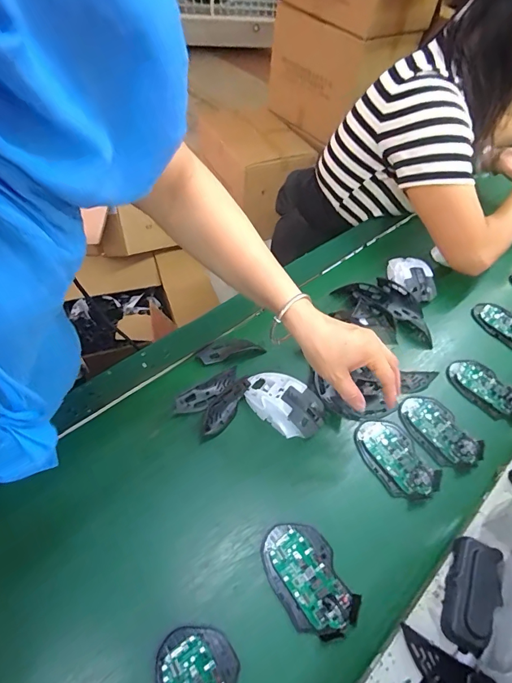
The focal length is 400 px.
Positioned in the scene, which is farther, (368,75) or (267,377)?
(368,75)

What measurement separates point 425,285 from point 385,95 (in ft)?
1.126

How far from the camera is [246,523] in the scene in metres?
0.463

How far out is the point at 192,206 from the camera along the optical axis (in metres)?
0.395

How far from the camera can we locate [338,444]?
534mm

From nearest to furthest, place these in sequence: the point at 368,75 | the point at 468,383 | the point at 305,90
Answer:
the point at 468,383 → the point at 368,75 → the point at 305,90

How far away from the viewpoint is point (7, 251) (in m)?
0.212

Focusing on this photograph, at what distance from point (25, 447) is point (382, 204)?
30.50 inches

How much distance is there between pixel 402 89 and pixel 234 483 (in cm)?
69.7

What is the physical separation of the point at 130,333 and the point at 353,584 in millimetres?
1159

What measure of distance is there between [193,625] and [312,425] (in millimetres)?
252

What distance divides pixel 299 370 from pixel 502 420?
0.301m

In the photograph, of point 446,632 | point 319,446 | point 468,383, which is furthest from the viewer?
point 468,383

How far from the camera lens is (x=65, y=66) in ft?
0.635

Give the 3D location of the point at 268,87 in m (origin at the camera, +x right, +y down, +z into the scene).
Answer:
(0.058, -1.211, 1.888)

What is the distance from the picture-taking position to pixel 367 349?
0.408 meters

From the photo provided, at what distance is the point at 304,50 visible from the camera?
5.420ft

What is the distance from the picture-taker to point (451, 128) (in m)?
0.645

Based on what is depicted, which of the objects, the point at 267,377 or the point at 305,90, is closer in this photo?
the point at 267,377

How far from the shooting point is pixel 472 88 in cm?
65.8

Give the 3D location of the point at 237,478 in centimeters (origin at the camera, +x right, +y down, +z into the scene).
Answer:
(-2.3, 17.2, 49.6)

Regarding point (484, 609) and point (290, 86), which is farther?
point (290, 86)

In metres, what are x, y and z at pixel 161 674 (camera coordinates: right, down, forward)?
(-0.086, 0.301, 0.358)
